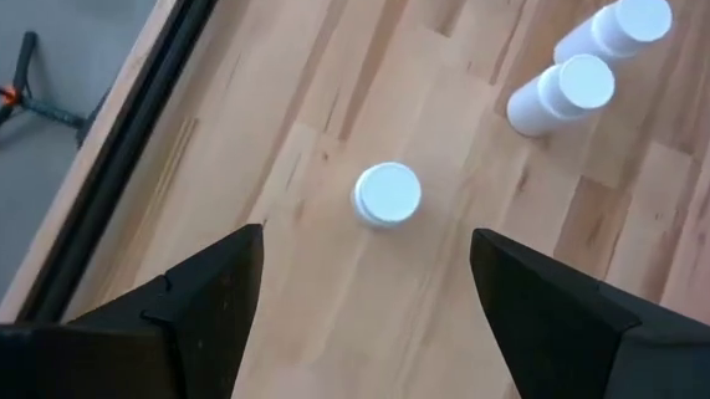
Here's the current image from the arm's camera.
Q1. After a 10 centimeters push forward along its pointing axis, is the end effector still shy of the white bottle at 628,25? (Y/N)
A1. Y.

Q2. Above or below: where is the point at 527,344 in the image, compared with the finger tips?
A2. Below.

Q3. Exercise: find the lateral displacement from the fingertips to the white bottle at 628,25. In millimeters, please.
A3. 175 millimeters right.

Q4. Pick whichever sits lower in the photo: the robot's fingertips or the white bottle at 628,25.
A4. The robot's fingertips.

